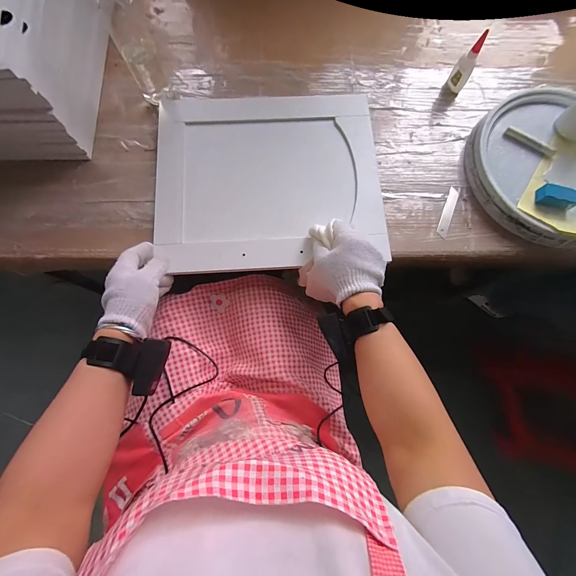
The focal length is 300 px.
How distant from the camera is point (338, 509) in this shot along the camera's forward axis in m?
0.207

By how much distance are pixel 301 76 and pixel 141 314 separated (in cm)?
54.5

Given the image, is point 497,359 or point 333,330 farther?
point 497,359

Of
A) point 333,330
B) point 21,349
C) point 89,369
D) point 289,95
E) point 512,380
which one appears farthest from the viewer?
point 21,349

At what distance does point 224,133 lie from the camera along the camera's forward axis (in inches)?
21.94

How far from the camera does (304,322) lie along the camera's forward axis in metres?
0.567

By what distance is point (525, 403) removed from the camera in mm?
1129

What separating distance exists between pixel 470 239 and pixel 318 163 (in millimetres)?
301

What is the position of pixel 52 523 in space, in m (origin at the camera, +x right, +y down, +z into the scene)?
(-0.215, 0.215, 0.271)

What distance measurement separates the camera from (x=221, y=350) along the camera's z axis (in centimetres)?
53.9

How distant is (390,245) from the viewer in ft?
1.679

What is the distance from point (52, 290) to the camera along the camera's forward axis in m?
1.528

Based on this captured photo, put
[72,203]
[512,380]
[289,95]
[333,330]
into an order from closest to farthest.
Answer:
[333,330] < [72,203] < [289,95] < [512,380]

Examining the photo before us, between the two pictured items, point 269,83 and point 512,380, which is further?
point 512,380

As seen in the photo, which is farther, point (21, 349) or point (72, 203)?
point (21, 349)

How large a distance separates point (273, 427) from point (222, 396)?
0.113 meters

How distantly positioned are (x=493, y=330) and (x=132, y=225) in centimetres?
131.9

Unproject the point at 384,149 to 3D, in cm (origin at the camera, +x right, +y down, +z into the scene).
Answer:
(17.9, -25.7, 55.2)

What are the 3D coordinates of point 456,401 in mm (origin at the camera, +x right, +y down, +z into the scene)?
(811, 546, 1431)

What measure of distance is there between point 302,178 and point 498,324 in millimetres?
1074

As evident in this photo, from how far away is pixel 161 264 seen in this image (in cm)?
43.5

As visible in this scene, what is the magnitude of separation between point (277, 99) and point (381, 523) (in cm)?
65.0

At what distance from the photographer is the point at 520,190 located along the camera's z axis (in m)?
0.519
